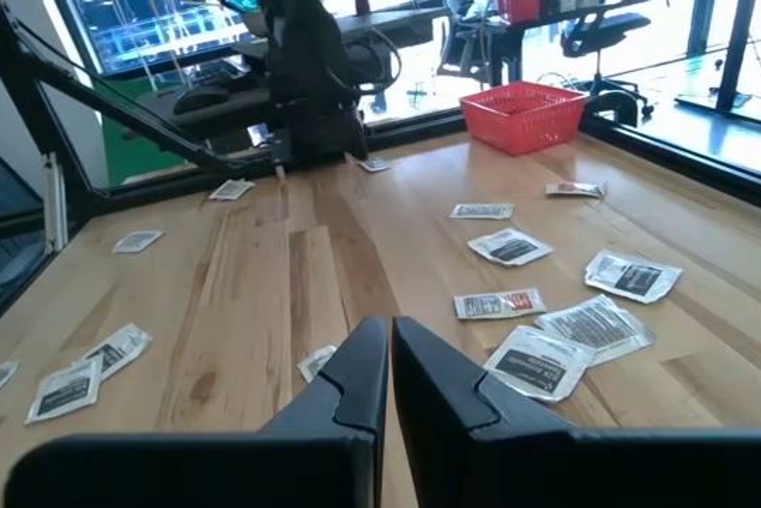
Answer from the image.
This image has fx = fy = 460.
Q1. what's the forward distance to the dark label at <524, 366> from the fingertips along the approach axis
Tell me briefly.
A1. Still 14.6 cm.

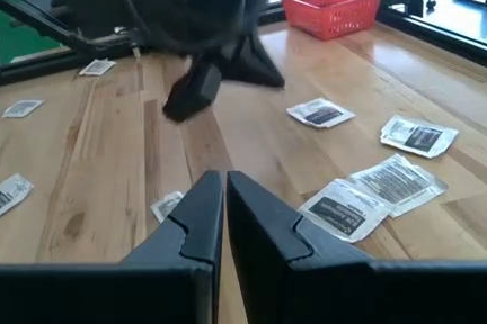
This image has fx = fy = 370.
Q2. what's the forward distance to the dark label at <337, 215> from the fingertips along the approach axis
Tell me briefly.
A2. Still 13.8 cm.

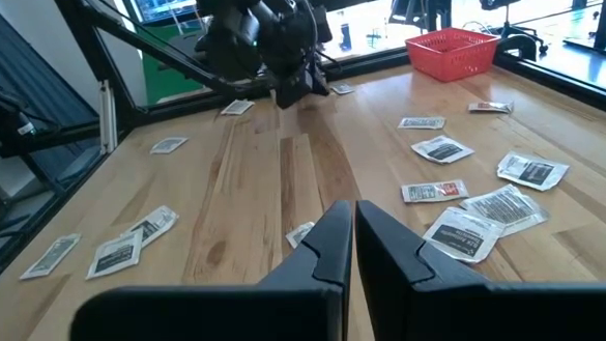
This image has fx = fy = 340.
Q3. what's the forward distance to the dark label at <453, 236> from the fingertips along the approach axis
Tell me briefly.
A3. Still 14.6 cm.

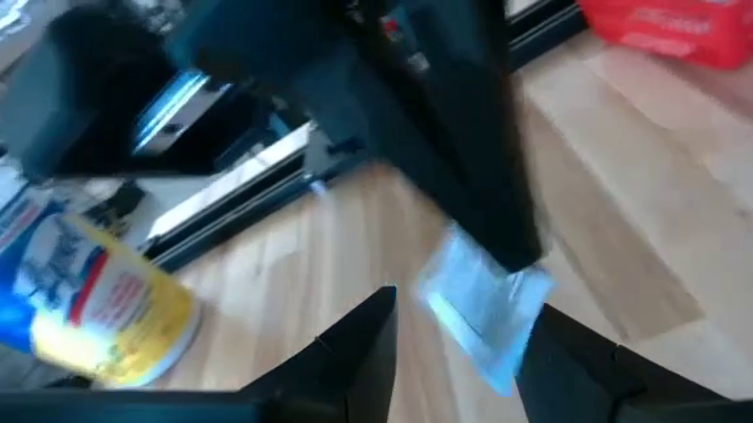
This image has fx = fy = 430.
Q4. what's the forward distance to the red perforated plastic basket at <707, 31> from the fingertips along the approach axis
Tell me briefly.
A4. Still 20.3 cm.

